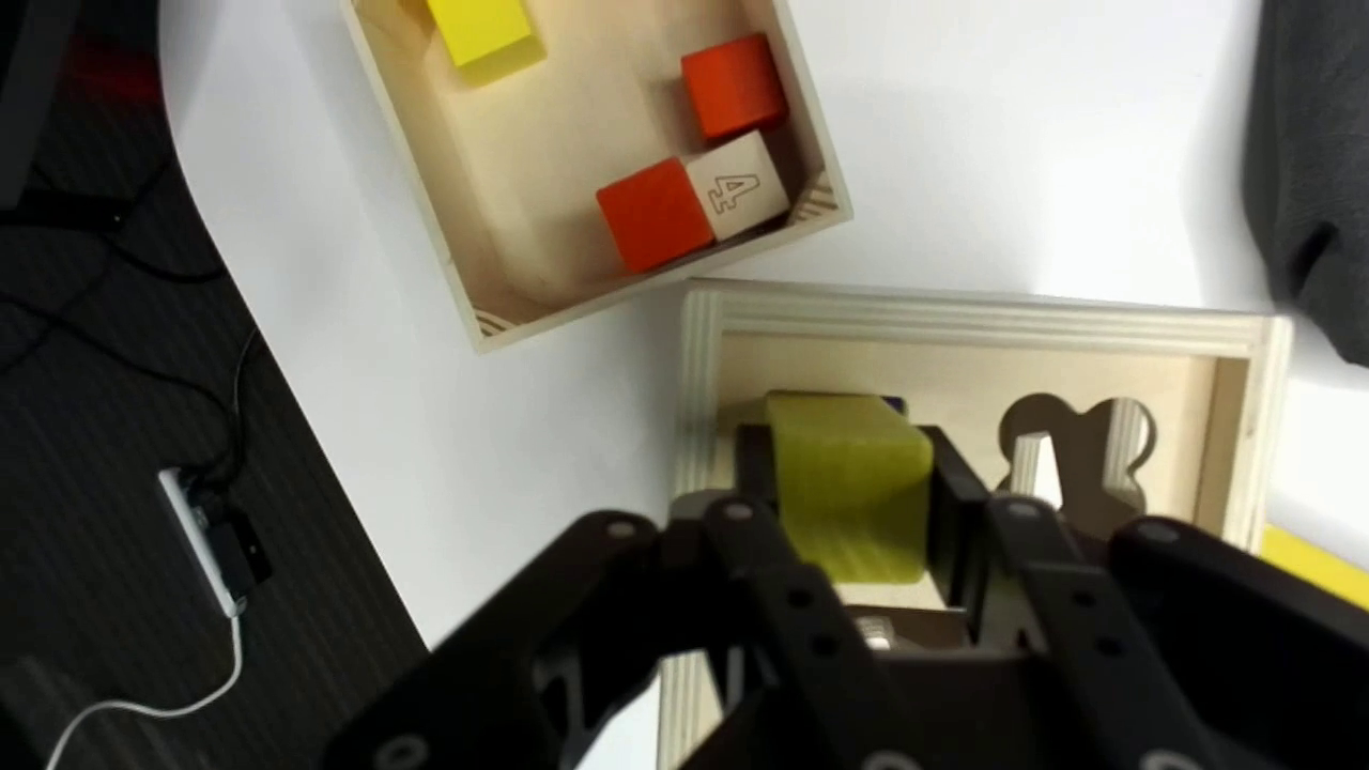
Q1. In the real world, how wide is the plain cube near (648, 201)?
A1. 0.029 m

Q2. Measure the straight-line distance from the numbered wood block near (734, 178) to the wooden box near (516, 142).
A2. 0.091 m

Q3. how far away is the plain cube near (648, 201) from the yellow-green block near (852, 456)
A3. 0.125 m

Q4. Which is the closer of the two, the yellow-green block near (852, 456) or the numbered wood block near (734, 178)?
A4. the yellow-green block

